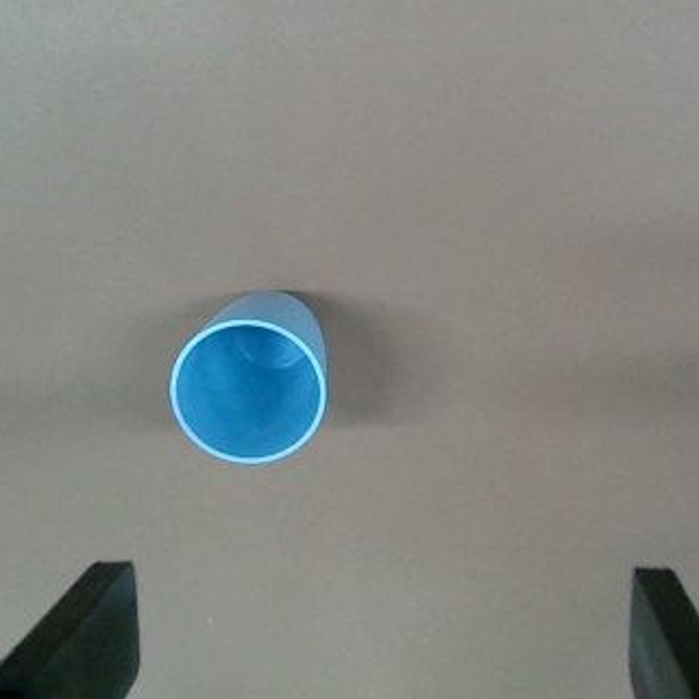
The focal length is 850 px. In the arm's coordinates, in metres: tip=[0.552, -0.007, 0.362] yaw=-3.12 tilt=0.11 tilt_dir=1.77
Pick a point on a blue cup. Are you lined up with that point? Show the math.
Blue cup: at (251, 375)
Spot straight below the gripper: (412, 247)
Gap right in the image ≈ -0.100 m
Gap up in the image ≈ -0.075 m
Image right, in the arm's axes = (cos(yaw), sin(yaw)) = (cos(-3.12), sin(-3.12)) = (-1.000, -0.022)
Image up, in the arm's axes = (-sin(yaw), cos(yaw)) = (0.022, -1.000)
Move = gap right * image right + gap up * image up = -0.100 * (-1.000, -0.022) + (-0.075) * (0.022, -1.000) = (0.098, 0.077) m
Target = tip + move = (0.552, -0.007) + (0.098, 0.077) = (0.650, 0.070) m
Length of the move = sqrt(0.098^2 + 0.077^2) = 0.125 m
Lined up (within 0.02 m)? 0.125 >= 0.02, so no
